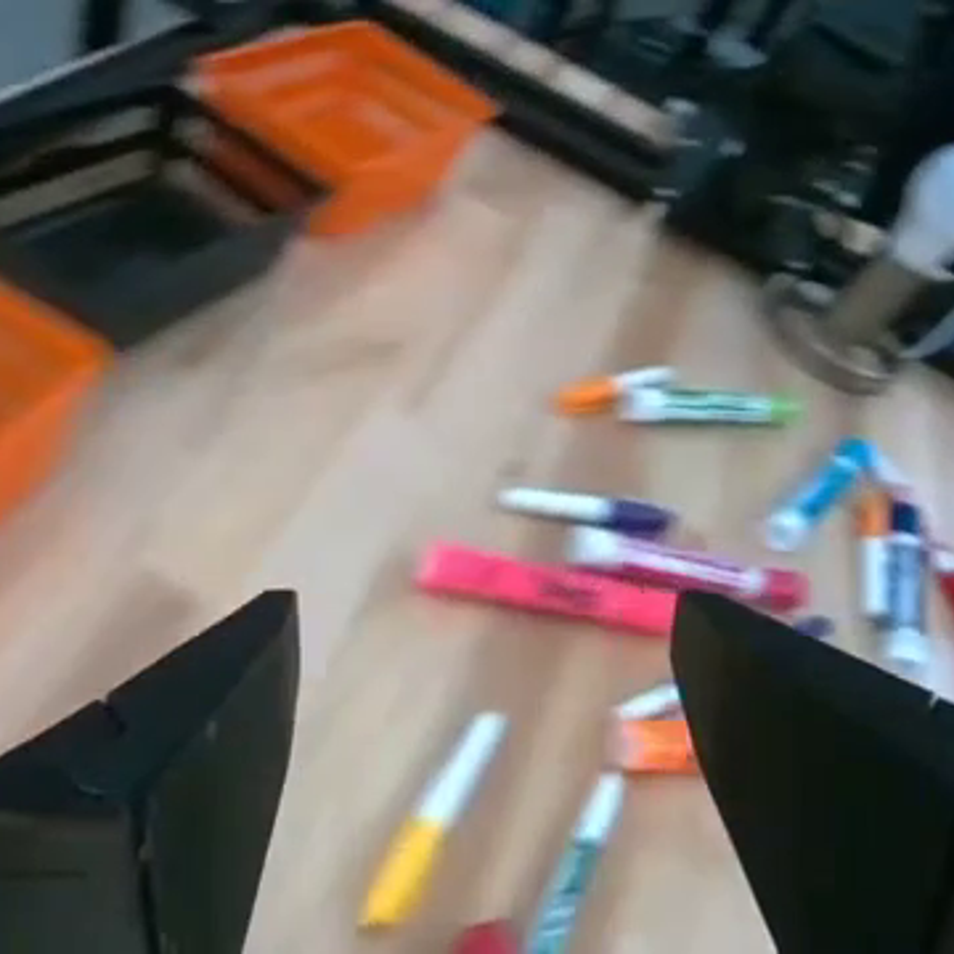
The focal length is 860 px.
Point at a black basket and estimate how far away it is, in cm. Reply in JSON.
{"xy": [149, 213], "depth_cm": 44.8}
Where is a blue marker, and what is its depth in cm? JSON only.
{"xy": [830, 480], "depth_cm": 47.3}
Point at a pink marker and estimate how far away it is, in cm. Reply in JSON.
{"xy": [608, 552], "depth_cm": 38.3}
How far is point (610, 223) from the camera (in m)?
0.607
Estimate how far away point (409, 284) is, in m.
0.482
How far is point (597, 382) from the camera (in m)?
0.469
